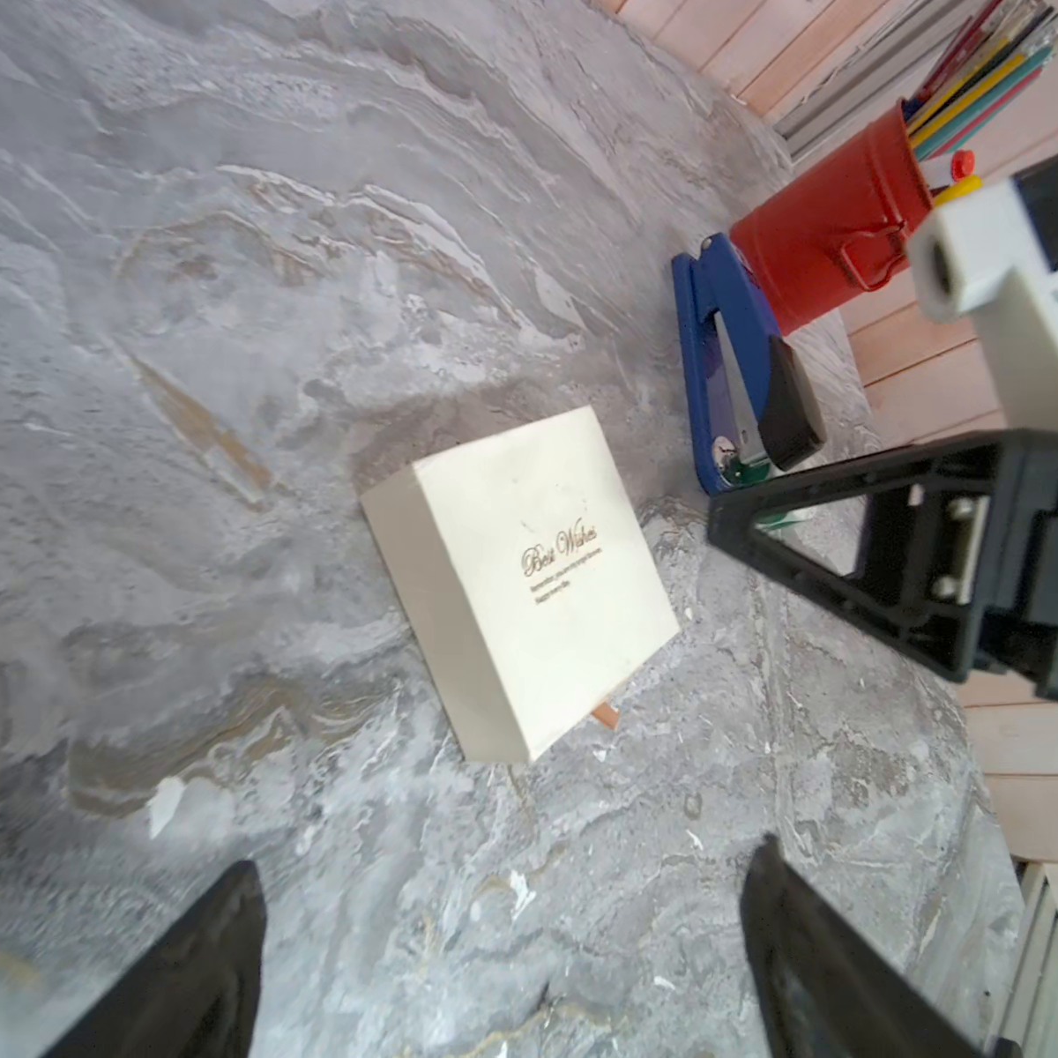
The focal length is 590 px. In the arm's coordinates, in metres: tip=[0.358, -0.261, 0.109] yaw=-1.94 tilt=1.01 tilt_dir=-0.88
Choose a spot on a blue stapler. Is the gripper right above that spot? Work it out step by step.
Blue stapler: at (727, 385)
Spot straight below the gripper: (298, 838)
Offset right in the picture ≈ 0.221 m
Offset up in the picture ≈ 0.218 m
Picture right, in the arm's axes = (cos(yaw), sin(yaw)) = (cos(-1.94), sin(-1.94)) = (-0.361, -0.933)
Picture up, in the arm's axes = (-sin(yaw), cos(yaw)) = (0.933, -0.361)
Move = offset right × picture right + offset up × picture up = 0.221 × (-0.361, -0.933) + 0.218 × (0.933, -0.361) = (0.124, -0.285) m
Goal = tip + move = (0.358, -0.261) + (0.124, -0.285) = (0.482, -0.546) m
Distance to move = √(0.124² + (-0.285)²) = 0.311 m
Lined up (within 0.02 m)? 0.311 ≥ 0.02, so no
